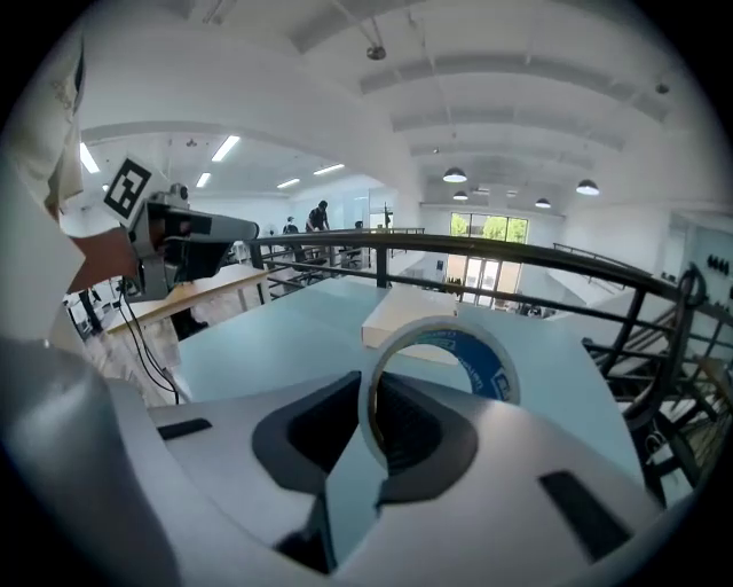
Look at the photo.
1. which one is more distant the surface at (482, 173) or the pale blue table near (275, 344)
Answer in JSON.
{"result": "surface at (482, 173)"}
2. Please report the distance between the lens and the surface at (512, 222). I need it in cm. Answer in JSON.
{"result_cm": 464.0}
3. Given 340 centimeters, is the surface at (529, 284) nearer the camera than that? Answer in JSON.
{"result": false}
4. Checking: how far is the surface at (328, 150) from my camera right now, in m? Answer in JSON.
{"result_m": 2.173}
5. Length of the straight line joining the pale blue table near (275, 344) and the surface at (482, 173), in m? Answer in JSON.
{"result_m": 6.739}
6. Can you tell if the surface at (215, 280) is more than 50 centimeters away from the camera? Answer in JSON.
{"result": true}
